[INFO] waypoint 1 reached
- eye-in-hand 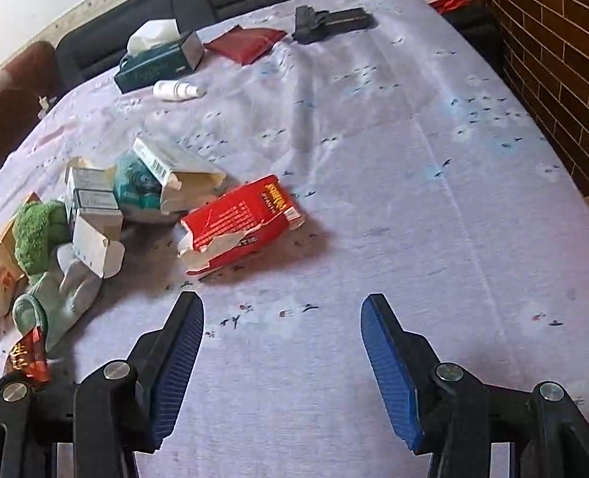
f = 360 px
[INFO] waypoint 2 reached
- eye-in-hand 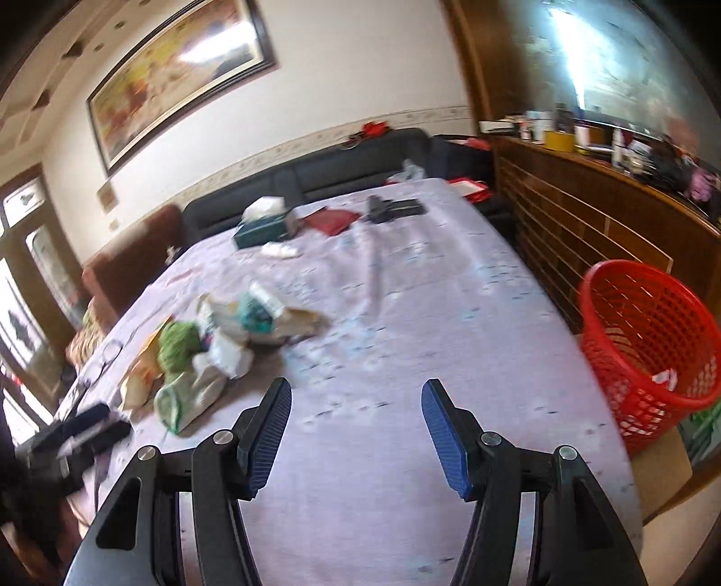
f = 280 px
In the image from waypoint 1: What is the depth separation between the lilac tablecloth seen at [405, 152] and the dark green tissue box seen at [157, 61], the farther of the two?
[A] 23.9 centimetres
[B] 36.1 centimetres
[A] 23.9 centimetres
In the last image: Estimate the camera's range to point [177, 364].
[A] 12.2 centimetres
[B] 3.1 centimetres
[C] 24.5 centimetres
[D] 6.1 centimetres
[C] 24.5 centimetres
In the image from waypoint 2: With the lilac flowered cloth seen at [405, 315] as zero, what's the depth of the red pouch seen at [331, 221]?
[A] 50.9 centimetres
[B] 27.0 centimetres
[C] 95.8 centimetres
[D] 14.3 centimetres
[B] 27.0 centimetres
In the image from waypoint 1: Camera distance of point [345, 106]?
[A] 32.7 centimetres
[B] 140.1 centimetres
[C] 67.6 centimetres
[A] 32.7 centimetres
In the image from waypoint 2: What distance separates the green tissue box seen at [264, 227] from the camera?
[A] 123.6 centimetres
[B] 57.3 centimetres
[B] 57.3 centimetres
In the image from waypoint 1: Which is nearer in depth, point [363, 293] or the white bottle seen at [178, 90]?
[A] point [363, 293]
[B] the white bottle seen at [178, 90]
[A] point [363, 293]
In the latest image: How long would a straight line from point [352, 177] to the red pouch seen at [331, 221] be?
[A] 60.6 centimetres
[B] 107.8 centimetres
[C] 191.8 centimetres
[B] 107.8 centimetres
